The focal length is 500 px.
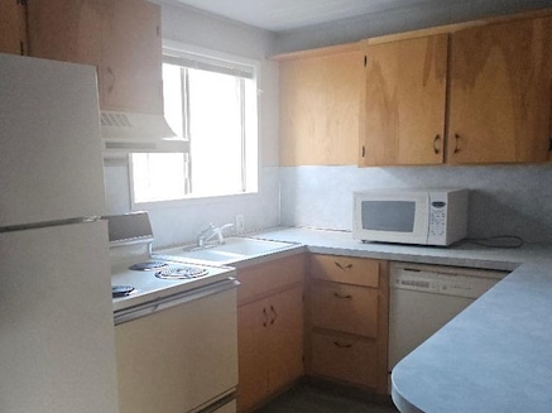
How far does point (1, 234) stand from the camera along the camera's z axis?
136 centimetres

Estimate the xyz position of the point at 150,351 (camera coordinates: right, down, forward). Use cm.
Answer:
(-50, 58, 194)

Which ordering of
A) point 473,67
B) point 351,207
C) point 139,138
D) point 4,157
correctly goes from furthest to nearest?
point 351,207 > point 473,67 > point 139,138 > point 4,157

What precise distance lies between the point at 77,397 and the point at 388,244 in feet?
6.69

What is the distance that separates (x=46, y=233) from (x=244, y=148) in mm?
2296

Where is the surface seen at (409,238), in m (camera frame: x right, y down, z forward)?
(0.77, 0.19, 2.95)

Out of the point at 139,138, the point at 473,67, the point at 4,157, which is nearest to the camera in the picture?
the point at 4,157

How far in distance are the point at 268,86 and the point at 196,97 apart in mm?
685

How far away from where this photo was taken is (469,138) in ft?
9.68

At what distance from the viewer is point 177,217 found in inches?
119

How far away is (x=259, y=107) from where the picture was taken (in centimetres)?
365

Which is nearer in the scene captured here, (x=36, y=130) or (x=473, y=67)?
(x=36, y=130)

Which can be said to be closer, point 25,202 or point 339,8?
point 25,202

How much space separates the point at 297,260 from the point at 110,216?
1154 mm

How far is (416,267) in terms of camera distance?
2.80 meters

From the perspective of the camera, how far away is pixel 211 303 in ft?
7.38

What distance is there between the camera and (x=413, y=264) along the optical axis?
9.19 feet

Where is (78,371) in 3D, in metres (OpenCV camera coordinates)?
(-0.65, 0.54, 1.58)

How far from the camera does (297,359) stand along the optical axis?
311 centimetres

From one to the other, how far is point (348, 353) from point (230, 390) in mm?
927

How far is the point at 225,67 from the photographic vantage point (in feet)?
11.1

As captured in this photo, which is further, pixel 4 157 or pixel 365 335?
pixel 365 335

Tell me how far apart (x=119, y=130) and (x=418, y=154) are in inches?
70.5
